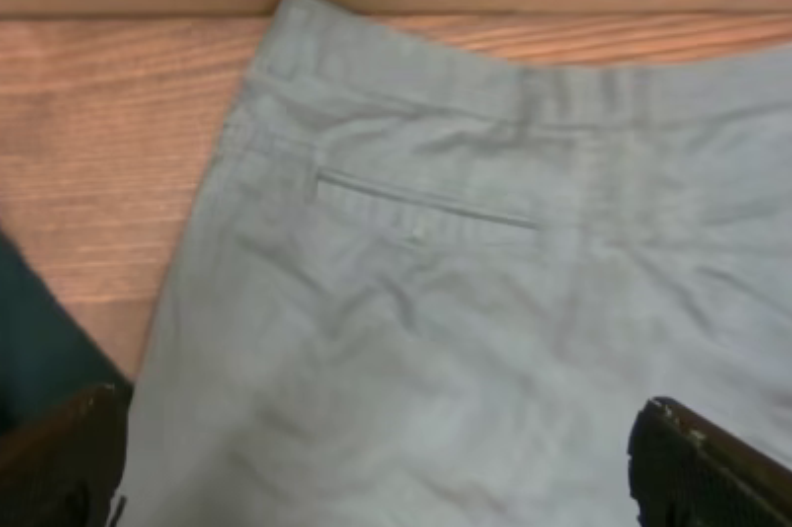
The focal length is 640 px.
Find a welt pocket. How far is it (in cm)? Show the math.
Location: (423, 218)
Endpoints: (314, 192), (529, 244)
Size in the image = √((529 - 314)² + (244 - 192)²) = 221 px
Real size ≈ 13.1 cm
Depth = focal length × real size / size in the image = 640 × 13.1 / 221 = 37.9 cm
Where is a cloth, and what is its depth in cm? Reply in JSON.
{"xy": [506, 247], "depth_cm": 38.1}
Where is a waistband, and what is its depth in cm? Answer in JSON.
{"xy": [330, 46], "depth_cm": 39.5}
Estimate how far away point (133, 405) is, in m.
0.334
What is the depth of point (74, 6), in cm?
36.6
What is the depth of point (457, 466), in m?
0.349
